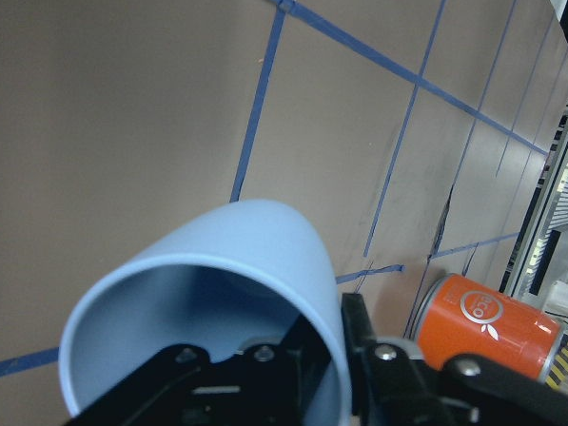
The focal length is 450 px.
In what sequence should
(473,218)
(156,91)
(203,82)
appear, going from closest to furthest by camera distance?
(156,91), (203,82), (473,218)

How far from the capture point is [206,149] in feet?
0.926

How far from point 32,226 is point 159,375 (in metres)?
0.151

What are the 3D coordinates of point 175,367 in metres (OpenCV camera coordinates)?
(-0.026, 0.037, 0.107)

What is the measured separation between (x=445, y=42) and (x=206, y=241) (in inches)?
17.58

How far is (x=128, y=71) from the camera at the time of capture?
8.84 inches

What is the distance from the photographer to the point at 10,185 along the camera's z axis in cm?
20.4

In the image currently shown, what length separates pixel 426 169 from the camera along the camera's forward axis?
57.7cm

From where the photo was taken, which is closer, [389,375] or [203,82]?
[389,375]

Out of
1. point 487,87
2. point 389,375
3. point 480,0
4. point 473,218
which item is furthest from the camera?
point 473,218

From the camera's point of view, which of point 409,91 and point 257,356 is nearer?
point 257,356

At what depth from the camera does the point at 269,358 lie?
0.368 ft

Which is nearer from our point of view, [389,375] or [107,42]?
[389,375]

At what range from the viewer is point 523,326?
68.6 centimetres

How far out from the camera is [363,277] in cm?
55.3

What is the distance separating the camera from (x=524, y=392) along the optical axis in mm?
96

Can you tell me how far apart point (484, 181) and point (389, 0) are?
54.5cm

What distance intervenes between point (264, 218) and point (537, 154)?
115.8 cm

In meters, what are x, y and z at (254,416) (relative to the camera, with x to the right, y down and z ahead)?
(-0.005, 0.038, 0.083)

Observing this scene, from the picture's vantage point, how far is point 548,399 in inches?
3.64

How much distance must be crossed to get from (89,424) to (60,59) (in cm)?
16.6

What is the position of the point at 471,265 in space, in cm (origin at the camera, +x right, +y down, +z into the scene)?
(42.8, 12.1, 100.2)

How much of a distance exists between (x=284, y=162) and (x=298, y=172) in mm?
24
